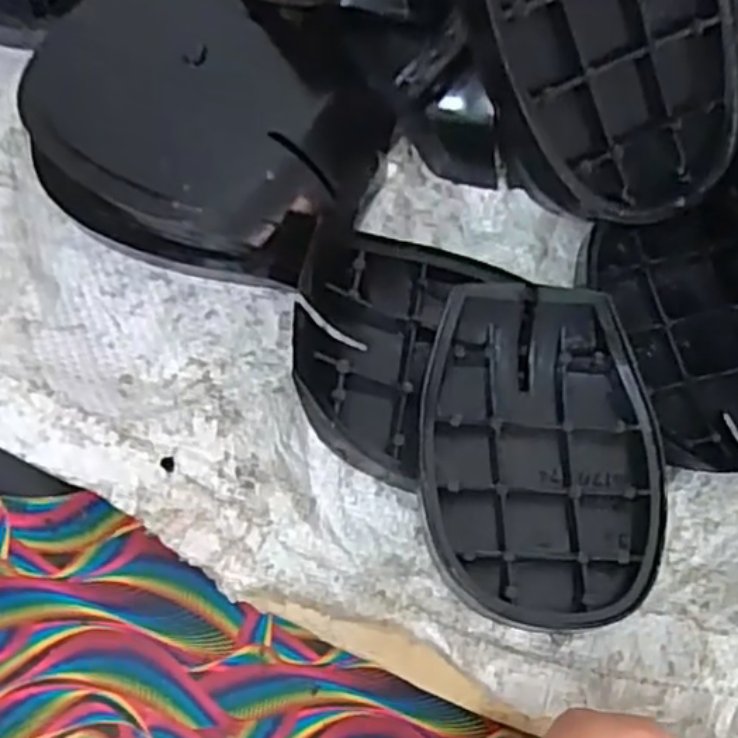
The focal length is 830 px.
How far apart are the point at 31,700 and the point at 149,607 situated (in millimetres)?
52

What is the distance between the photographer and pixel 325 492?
324 millimetres

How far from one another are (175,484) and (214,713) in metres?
0.084

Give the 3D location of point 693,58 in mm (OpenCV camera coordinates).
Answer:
(118, -105, 323)

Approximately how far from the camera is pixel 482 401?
0.322m

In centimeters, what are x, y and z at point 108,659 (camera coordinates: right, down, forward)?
(-9.5, 10.7, 29.6)

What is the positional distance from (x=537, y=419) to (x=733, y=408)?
86mm

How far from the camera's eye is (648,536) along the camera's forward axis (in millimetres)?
290

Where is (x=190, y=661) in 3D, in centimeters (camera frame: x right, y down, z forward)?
(-6.6, 10.8, 29.5)

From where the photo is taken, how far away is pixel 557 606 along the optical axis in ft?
0.941

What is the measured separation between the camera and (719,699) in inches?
11.03

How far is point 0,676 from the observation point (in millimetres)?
291

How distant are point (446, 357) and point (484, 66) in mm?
92

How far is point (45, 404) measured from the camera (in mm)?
311

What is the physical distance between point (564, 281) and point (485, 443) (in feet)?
0.285

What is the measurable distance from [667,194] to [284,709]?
0.234 metres

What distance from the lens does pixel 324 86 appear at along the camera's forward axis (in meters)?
0.349

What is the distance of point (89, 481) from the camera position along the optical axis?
11.81 inches
